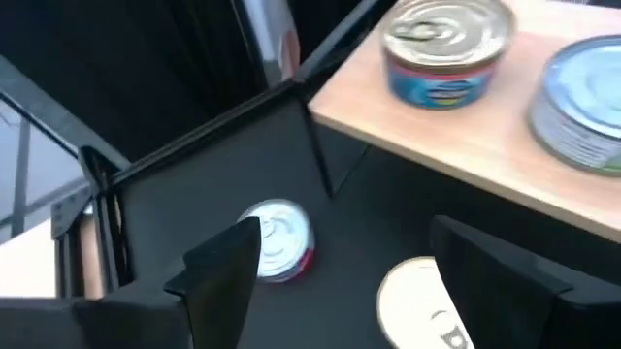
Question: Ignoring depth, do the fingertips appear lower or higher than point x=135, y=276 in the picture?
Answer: Higher.

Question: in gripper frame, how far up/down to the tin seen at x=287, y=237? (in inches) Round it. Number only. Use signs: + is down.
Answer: 5

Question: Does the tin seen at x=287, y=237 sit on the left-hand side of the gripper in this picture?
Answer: Yep.

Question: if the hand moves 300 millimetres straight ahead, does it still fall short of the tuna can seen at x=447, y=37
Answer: Nope.

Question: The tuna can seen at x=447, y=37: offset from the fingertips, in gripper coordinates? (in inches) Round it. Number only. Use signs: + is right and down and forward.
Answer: (3, -3, 5)

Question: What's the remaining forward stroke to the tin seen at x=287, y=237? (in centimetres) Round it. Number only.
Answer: 19

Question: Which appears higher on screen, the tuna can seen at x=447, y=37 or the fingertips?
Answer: The tuna can seen at x=447, y=37.

